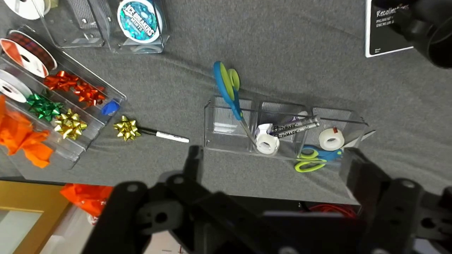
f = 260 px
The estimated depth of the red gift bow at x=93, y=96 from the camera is 0.600 m.
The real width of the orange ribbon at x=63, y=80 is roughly 0.042 m.
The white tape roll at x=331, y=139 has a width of 0.057 m.
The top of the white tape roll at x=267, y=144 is 0.061 m above the table.
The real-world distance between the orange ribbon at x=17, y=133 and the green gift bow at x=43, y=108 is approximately 0.079 m.
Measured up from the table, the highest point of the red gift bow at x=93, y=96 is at 0.045 m.
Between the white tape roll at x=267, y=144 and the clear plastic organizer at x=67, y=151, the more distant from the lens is the clear plastic organizer.
